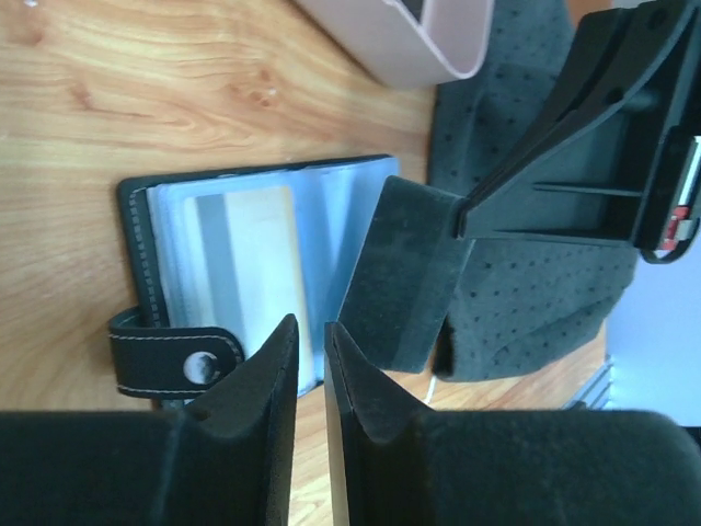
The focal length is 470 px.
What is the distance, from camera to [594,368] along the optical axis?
0.705 meters

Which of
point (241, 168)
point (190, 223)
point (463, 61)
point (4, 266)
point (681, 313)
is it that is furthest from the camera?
point (681, 313)

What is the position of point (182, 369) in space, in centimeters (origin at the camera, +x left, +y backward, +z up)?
(4.9, -13.3, -3.1)

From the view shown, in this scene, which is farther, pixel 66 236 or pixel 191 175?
pixel 191 175

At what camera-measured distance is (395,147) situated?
27.5cm

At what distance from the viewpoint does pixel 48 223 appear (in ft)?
0.429

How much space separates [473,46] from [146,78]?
7.11 inches

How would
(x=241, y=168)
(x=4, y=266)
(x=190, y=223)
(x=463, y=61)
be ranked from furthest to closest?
(x=463, y=61) → (x=241, y=168) → (x=190, y=223) → (x=4, y=266)

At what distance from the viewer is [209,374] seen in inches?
5.31

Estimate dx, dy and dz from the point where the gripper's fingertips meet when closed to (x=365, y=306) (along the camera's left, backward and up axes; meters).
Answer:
(-0.018, -0.058, 0.001)

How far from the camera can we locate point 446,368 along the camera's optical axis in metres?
0.314

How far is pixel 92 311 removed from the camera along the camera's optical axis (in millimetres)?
141

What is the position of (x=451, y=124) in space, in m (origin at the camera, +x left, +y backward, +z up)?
(-0.063, -0.304, 0.087)

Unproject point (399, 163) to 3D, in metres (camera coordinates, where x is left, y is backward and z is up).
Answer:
(-0.027, -0.277, 0.057)

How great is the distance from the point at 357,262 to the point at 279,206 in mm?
40

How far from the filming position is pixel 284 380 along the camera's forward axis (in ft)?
0.315

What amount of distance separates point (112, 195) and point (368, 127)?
0.478 ft

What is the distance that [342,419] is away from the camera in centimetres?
7.5

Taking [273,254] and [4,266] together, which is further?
[273,254]

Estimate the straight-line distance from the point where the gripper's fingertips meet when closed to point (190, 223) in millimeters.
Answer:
55

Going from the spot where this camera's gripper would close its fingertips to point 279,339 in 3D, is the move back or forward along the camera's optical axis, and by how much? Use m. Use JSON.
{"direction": "back", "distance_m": 0.025}

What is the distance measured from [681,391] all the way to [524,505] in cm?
90.9

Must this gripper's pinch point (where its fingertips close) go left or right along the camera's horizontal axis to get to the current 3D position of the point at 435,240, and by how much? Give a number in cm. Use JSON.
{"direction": "right", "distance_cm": 4.8}

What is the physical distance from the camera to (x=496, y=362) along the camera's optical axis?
1.216 feet

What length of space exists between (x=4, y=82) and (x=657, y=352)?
89.9 centimetres

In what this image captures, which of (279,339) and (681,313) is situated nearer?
(279,339)

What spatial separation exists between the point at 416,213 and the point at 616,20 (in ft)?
0.404
